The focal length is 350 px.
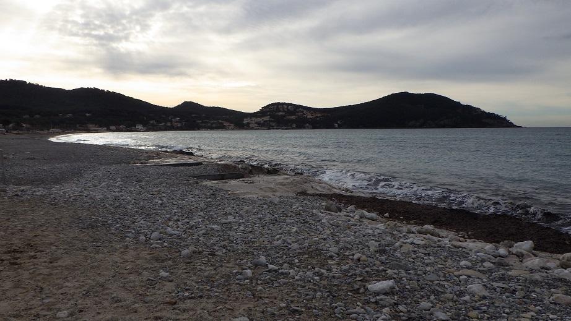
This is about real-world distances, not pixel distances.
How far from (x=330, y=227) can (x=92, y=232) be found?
545 cm

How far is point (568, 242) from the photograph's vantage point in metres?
9.98

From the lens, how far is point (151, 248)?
6734mm

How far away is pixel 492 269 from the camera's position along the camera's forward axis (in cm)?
629

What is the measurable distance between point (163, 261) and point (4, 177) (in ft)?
41.6

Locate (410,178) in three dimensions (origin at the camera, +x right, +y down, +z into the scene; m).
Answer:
(8.34, 1.19, 23.17)

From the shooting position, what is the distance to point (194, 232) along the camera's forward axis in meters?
7.75

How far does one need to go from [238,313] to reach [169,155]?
3075cm

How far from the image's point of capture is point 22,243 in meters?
6.73

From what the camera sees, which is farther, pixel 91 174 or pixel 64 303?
pixel 91 174

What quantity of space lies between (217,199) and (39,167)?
552 inches

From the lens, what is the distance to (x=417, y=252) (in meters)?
6.95

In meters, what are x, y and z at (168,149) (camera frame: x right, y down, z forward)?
(-16.89, -1.61, 50.41)

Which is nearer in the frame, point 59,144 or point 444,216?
point 444,216

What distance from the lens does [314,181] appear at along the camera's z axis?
18.6 metres

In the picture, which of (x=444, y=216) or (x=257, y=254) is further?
(x=444, y=216)

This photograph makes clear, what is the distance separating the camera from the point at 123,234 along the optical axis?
25.0 ft

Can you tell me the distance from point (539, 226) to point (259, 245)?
396 inches

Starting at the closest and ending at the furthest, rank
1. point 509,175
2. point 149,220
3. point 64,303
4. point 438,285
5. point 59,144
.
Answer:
point 64,303, point 438,285, point 149,220, point 509,175, point 59,144

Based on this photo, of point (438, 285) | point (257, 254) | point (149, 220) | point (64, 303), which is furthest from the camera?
point (149, 220)

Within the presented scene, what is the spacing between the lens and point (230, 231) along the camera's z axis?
7.97 m

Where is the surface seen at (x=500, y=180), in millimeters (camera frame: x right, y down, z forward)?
(13798, 1274, 22406)

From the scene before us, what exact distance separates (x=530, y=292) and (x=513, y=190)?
631 inches
